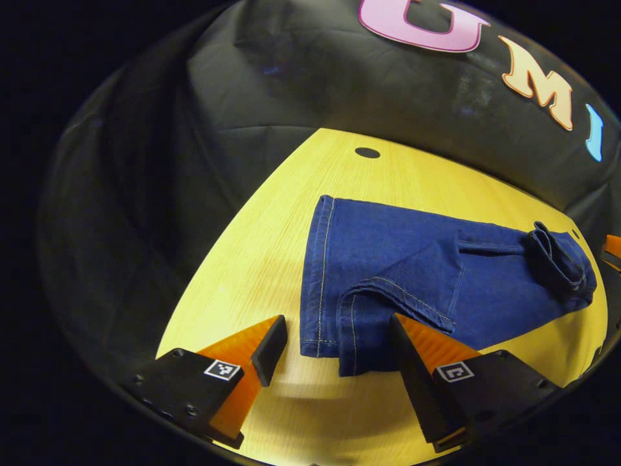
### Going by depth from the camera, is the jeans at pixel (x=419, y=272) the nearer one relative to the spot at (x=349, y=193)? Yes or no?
yes

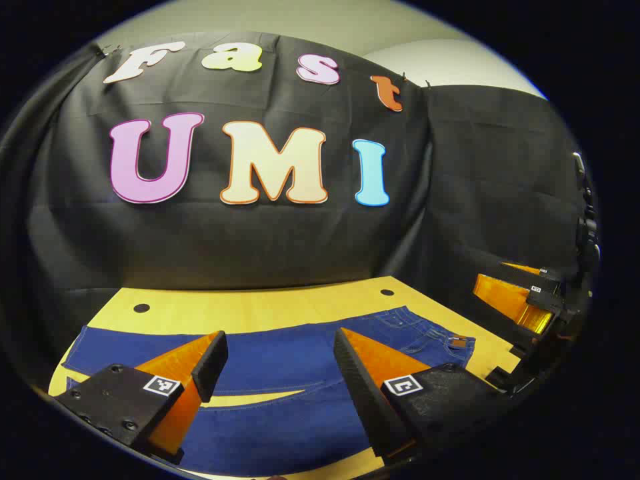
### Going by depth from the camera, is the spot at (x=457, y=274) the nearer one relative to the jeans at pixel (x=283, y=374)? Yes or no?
no

